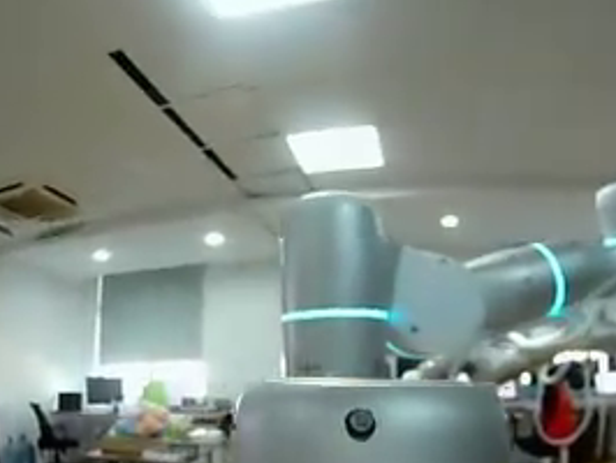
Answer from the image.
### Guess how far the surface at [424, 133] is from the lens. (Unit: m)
That's 3.24 meters.

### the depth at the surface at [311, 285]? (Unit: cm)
I'd say 43 centimeters.

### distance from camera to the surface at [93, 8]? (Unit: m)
I'd say 1.96 meters.

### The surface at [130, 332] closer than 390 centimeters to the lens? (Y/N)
N

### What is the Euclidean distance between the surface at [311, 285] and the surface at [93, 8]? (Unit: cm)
About 215 centimeters.

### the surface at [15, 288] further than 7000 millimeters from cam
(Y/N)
N

